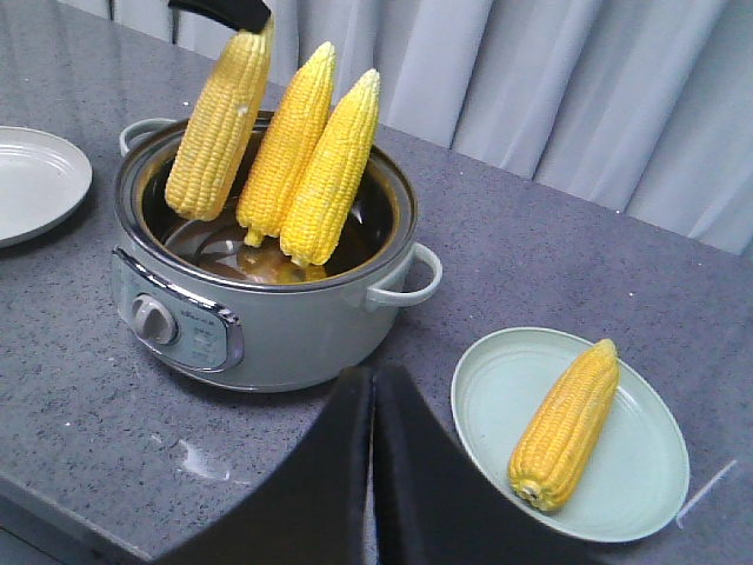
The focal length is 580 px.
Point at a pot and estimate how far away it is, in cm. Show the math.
Position in the image: (239, 328)
Opposite edges: (113, 251), (432, 251)
Size in pixels = 432 - 113 = 319 px
Physical size ≈ 23.5 cm
Distance from the camera = focal length * physical size / size in pixels = 580 * 23.5 / 319 = 42.7 cm
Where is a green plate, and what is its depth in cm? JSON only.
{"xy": [631, 491], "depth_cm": 46.4}
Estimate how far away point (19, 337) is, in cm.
48.2
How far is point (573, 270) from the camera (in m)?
0.68
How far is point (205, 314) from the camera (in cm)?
39.2
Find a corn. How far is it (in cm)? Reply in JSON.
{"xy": [558, 441], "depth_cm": 43.4}
